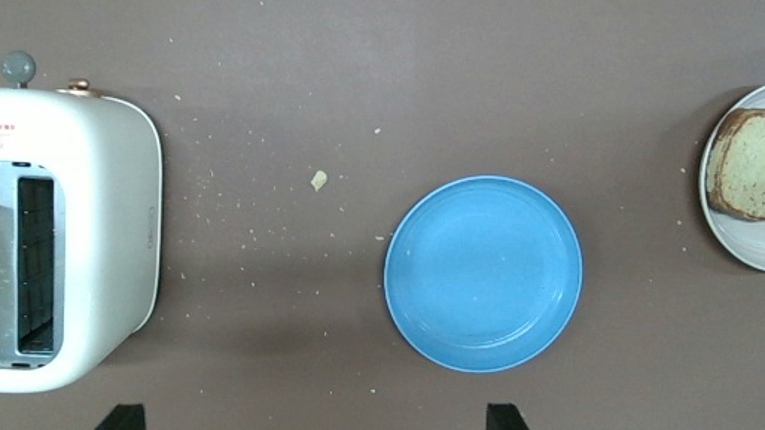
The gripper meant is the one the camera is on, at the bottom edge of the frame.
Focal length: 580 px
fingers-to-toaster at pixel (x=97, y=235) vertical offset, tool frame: up 0.5 inches
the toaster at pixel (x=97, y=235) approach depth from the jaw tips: 9.9 inches
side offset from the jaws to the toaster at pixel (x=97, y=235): left 6.9 inches
